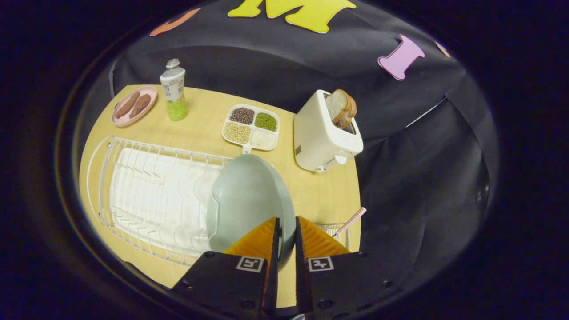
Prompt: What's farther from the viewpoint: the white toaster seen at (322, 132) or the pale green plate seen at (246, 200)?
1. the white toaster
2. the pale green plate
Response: 1

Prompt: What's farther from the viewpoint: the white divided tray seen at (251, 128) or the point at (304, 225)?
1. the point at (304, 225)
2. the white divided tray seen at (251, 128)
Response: 2

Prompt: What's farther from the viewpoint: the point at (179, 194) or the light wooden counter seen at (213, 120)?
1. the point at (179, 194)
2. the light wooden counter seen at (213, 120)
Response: 2

